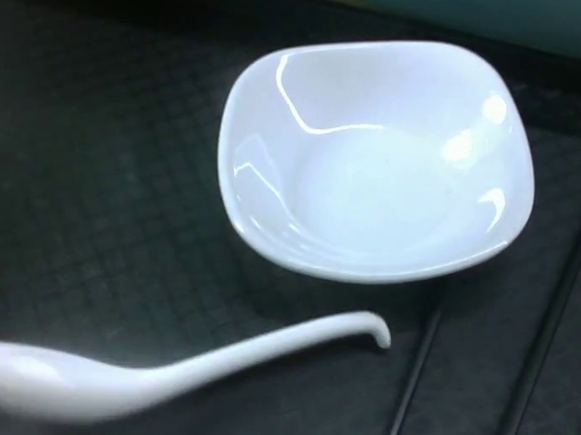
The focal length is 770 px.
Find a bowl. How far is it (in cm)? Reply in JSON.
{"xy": [376, 159], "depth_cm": 35.2}
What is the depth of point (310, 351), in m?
0.309
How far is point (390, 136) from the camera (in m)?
0.355
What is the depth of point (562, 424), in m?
0.293
